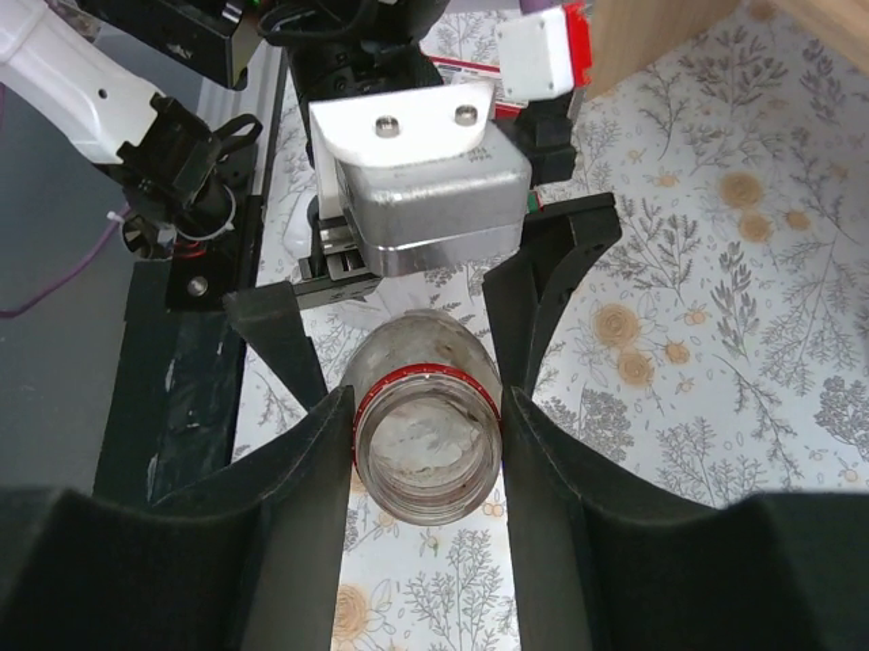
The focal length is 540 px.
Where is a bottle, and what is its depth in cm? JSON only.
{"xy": [421, 373], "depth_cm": 13.6}
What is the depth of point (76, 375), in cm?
50.8
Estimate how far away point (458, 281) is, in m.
0.495
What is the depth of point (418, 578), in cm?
41.9
